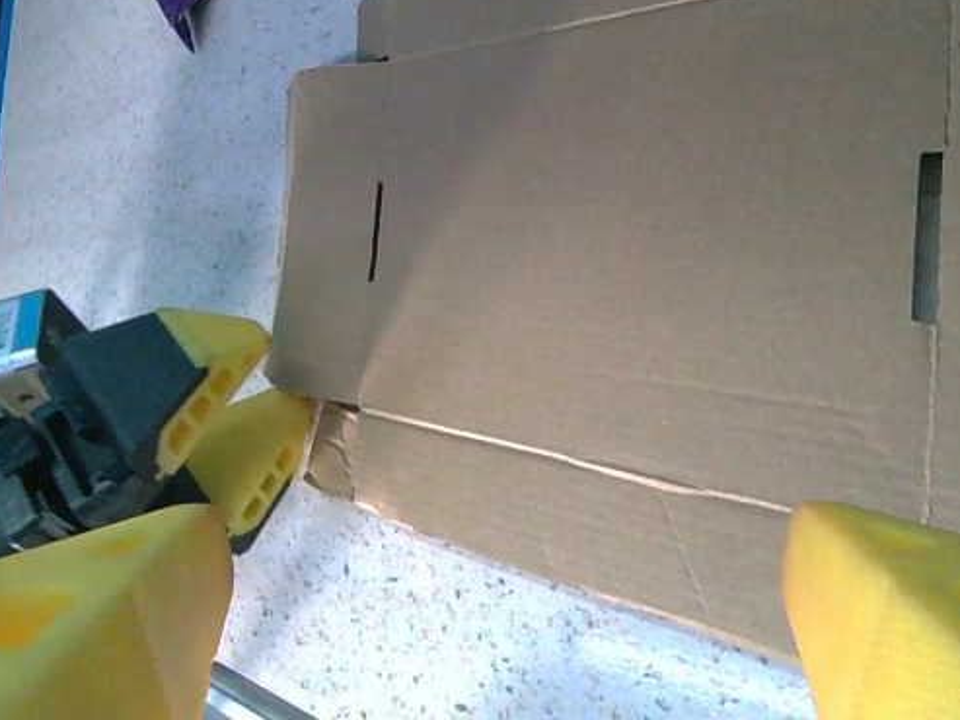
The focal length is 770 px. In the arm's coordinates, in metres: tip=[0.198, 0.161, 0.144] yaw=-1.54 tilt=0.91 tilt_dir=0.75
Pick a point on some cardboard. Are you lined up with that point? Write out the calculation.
Cardboard: at (610, 300)
Where the gripper would land, going straight down: (838, 468)
Error right in the image ~ -0.064 m
Error up in the image ~ 0.047 m
Image right, in the arm's axes = (cos(yaw), sin(yaw)) = (cos(-1.54), sin(-1.54)) = (0.031, -1.000)
Image up, in the arm's axes = (-sin(yaw), cos(yaw)) = (1.000, 0.031)
Move = error right * image right + error up * image up = -0.064 * (0.031, -1.000) + 0.047 * (1.000, 0.031) = (0.045, 0.065) m
Target = tip + move = (0.198, 0.161) + (0.045, 0.065) = (0.243, 0.226) m
Length of the move = sqrt(0.045**2 + 0.065**2) = 0.079 m
Lined up (within 0.02 m)? 0.079 >= 0.02, so no
